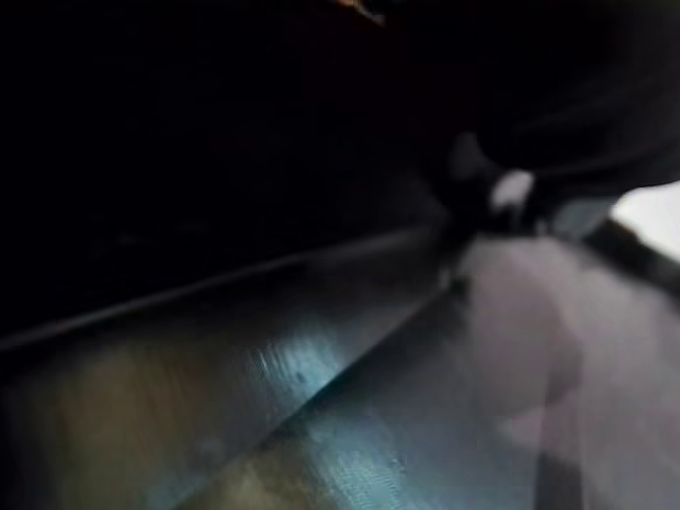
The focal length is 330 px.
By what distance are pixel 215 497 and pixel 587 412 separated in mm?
115

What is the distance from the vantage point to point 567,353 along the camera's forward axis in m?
0.100

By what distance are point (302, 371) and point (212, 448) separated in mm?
22

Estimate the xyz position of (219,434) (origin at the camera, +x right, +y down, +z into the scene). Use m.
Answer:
(-0.022, 0.033, 0.060)

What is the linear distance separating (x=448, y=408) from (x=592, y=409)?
2.70 inches

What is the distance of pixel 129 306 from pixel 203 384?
0.083 feet

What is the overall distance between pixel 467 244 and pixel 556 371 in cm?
5.3

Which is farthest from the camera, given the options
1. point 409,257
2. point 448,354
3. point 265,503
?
point 409,257

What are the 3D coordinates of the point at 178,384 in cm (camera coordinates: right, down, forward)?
(-3.1, 2.5, 6.4)

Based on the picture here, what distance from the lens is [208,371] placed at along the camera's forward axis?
0.068 m

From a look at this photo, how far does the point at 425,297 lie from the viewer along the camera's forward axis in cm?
10.2

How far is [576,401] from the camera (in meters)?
0.098

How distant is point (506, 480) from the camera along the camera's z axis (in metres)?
0.080

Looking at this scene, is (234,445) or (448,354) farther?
(448,354)

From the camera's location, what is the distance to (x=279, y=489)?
5.9cm

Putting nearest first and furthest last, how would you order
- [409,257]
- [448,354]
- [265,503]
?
[265,503]
[448,354]
[409,257]

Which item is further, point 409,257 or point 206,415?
point 409,257

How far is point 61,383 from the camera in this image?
0.060m

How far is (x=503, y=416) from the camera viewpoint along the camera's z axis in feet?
0.255

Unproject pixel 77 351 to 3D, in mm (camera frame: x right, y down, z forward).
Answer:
(-50, 19, 64)

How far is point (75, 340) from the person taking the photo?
0.066 meters

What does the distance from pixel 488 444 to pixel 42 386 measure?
8.9 centimetres

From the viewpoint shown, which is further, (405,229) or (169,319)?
(405,229)
